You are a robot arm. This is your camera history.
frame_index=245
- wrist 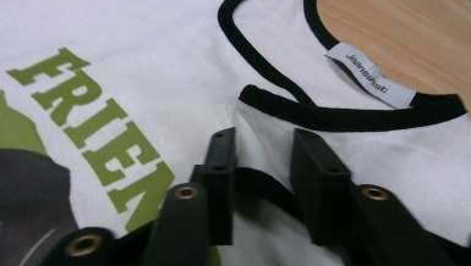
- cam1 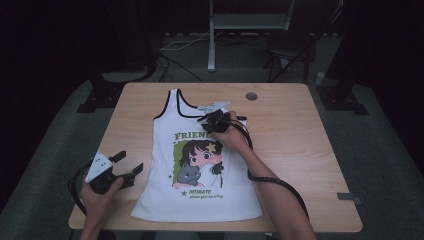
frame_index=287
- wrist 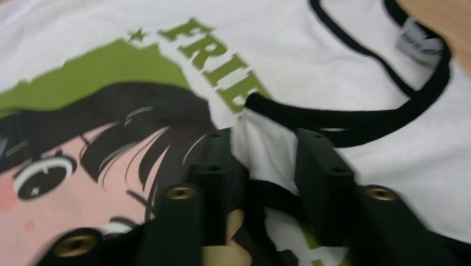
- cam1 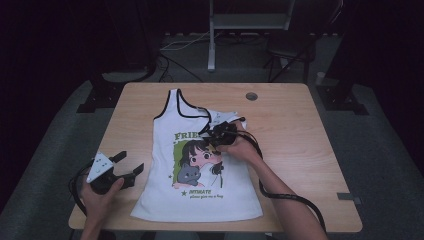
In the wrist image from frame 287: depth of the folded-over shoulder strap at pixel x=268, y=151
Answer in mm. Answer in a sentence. The camera is separated from the folded-over shoulder strap at pixel x=268, y=151 by 92 mm.
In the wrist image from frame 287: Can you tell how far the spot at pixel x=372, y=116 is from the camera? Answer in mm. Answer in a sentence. Looking through the camera, the spot at pixel x=372, y=116 is about 130 mm away.
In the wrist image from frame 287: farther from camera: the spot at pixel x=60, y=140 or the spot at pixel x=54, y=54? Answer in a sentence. For the spot at pixel x=60, y=140 versus the spot at pixel x=54, y=54, the deeper object is the spot at pixel x=54, y=54.
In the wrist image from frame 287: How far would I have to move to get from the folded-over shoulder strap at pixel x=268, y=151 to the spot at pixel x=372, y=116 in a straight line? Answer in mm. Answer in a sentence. The folded-over shoulder strap at pixel x=268, y=151 and the spot at pixel x=372, y=116 are 69 mm apart.
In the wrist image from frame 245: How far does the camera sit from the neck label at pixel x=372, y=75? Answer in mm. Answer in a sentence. The neck label at pixel x=372, y=75 lies at roughly 151 mm from the camera.
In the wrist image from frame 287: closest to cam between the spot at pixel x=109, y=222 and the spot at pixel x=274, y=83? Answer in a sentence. Between the spot at pixel x=109, y=222 and the spot at pixel x=274, y=83, the lens is nearest to the spot at pixel x=109, y=222.
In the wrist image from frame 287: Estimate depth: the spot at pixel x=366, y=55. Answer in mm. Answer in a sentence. The z-distance from the camera to the spot at pixel x=366, y=55 is 160 mm.
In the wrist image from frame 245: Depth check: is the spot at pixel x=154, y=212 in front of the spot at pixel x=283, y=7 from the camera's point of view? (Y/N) Y
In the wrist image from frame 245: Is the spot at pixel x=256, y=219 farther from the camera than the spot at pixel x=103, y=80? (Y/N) N
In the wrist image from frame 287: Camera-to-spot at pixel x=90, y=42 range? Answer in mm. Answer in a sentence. The range from the camera to the spot at pixel x=90, y=42 is 160 mm.
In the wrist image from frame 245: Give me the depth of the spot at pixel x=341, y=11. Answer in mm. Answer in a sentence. The scene depth at the spot at pixel x=341, y=11 is 187 mm.
